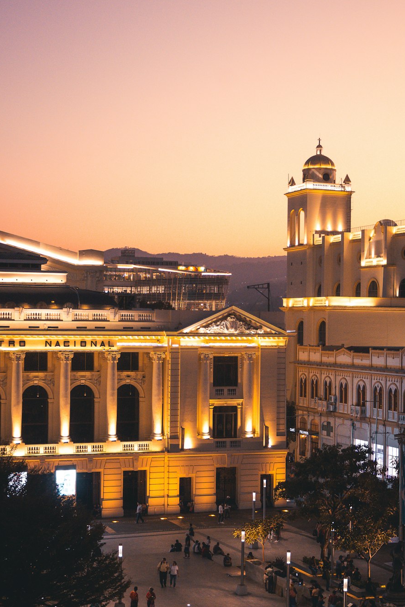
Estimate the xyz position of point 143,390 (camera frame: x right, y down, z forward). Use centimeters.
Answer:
(-431, 639, 6992)

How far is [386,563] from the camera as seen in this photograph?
53166 mm

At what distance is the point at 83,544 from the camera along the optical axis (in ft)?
127

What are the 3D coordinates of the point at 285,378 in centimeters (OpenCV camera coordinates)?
(615, 558, 7107)

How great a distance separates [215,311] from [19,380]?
48.6 ft

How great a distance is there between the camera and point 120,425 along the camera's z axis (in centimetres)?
6929

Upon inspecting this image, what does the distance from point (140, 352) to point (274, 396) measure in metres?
10.4

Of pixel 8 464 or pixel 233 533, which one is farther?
pixel 233 533

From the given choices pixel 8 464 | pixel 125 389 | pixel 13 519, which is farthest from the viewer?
pixel 125 389

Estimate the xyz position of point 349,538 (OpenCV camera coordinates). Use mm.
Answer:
(7124, 11408, 46350)

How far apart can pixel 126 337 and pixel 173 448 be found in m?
8.49

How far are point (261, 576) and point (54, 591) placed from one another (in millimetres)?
15748

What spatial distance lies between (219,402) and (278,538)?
1357 centimetres

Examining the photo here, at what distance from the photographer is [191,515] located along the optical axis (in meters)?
66.9

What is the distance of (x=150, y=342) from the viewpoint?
6875 centimetres

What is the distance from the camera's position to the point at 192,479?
68.0 m

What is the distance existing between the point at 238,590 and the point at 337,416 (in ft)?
96.5

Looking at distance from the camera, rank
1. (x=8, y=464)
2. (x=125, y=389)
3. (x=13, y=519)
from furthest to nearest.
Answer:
(x=125, y=389) → (x=8, y=464) → (x=13, y=519)

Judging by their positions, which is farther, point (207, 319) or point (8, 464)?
point (207, 319)

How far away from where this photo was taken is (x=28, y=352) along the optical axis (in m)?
67.6

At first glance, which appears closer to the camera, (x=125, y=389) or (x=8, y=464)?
(x=8, y=464)

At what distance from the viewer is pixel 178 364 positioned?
225 feet

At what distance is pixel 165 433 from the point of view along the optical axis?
68.4 m
